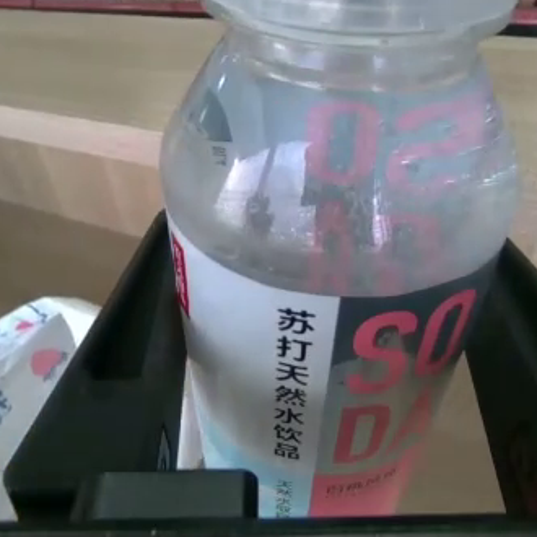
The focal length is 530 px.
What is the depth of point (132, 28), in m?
0.47
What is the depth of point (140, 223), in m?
0.65
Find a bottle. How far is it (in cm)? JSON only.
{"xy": [339, 168], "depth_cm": 7.2}
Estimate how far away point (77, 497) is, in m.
0.06
